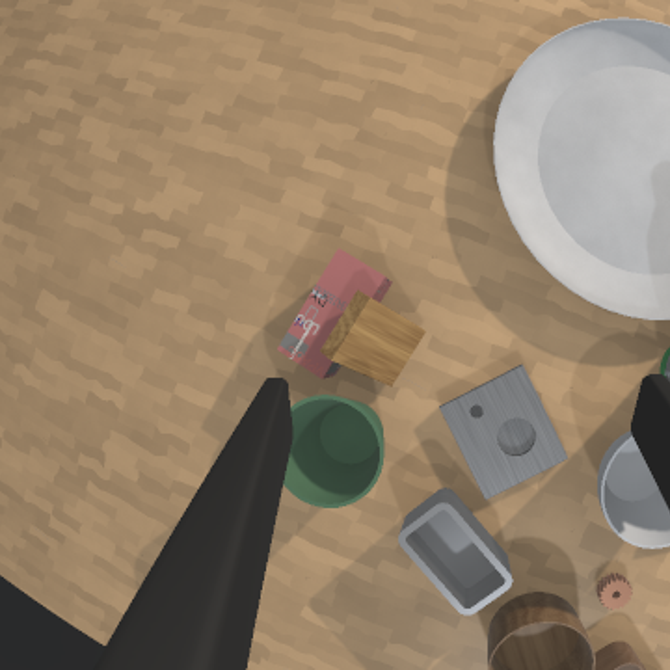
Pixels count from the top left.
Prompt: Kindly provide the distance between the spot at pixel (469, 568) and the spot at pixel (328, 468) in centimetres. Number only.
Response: 15

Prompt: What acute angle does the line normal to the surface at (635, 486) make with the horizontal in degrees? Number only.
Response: 90

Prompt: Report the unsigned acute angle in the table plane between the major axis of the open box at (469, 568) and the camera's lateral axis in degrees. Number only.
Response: 50

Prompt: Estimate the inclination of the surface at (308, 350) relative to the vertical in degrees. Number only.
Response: 90

